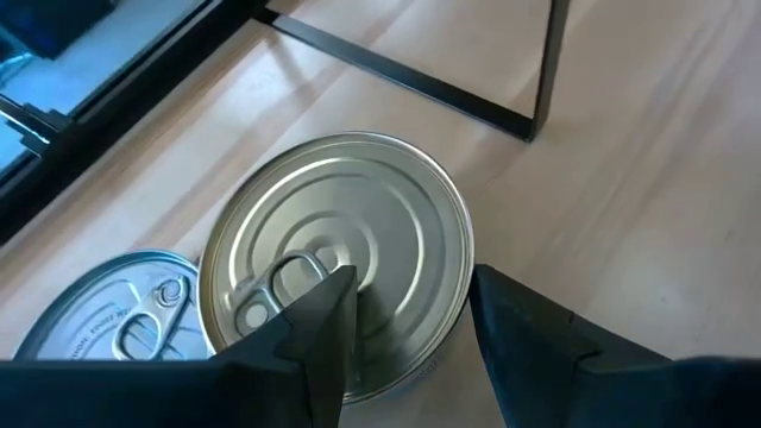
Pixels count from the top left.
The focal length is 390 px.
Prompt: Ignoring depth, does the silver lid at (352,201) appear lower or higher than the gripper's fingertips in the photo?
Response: higher

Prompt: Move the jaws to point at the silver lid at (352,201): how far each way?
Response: 2.0 cm left, 1.8 cm up

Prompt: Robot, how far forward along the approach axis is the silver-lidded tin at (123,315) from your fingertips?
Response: approximately 2.1 cm

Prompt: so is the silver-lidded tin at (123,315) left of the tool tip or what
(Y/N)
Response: Y

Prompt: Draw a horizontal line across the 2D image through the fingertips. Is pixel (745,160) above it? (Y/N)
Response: Y

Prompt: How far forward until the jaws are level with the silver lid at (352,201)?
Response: approximately 2.2 cm

